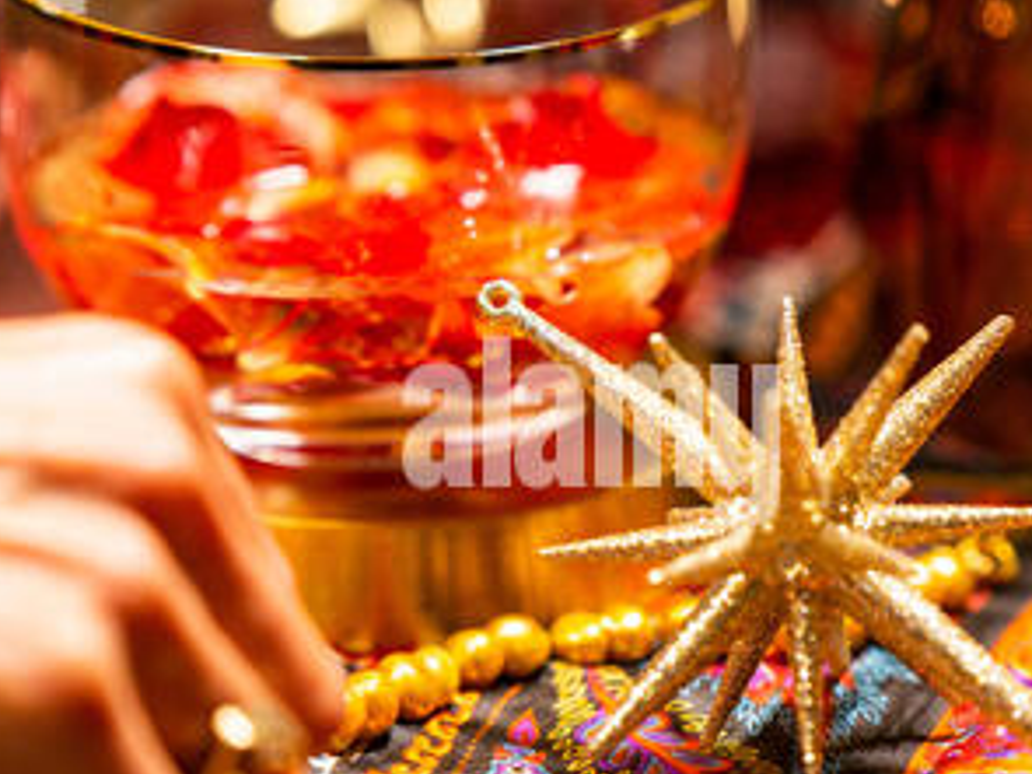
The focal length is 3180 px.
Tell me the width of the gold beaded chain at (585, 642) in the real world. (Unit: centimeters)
0.8

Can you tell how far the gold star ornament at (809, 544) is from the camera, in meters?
0.450

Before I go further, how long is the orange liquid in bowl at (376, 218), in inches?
4.5

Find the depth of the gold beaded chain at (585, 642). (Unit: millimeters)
499

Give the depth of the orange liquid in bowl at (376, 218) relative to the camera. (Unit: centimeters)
50.4

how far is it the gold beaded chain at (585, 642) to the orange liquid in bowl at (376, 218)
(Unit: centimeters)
7.5

